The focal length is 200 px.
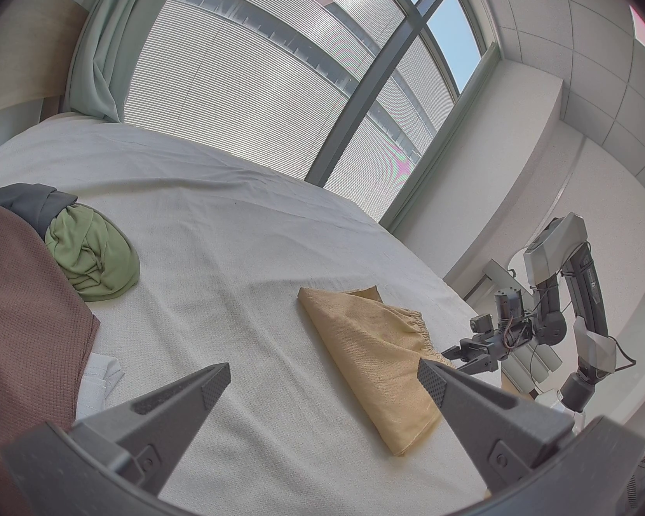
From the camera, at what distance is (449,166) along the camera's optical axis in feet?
5.620

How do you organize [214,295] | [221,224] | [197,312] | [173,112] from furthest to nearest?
[173,112] > [221,224] > [214,295] > [197,312]

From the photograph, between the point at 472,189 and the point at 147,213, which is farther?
the point at 472,189

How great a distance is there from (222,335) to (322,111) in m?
1.468

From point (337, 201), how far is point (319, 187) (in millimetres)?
200

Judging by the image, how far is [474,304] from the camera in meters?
2.054

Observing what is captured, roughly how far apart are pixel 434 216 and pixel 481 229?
472mm

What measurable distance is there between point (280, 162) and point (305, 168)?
0.703 ft

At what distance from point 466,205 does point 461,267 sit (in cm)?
63.9

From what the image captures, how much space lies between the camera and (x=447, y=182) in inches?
68.77

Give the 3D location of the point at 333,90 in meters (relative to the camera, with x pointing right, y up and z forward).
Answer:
(0.074, 1.125, 1.121)

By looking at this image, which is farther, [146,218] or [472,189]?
[472,189]

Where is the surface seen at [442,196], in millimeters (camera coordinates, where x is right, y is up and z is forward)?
(1192, 619, 1789)

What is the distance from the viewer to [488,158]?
1475 mm

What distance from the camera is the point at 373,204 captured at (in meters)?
1.898

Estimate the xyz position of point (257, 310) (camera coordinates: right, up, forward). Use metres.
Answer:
(-0.083, -0.067, 0.246)

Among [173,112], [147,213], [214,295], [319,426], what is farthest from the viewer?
[173,112]

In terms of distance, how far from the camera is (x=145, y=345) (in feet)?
0.445

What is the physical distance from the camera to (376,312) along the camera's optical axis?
321mm

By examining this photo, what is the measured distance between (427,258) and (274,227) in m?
1.853

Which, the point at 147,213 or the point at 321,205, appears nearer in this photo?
the point at 147,213

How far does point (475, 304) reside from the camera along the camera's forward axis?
6.737 feet

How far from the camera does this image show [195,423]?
52 mm
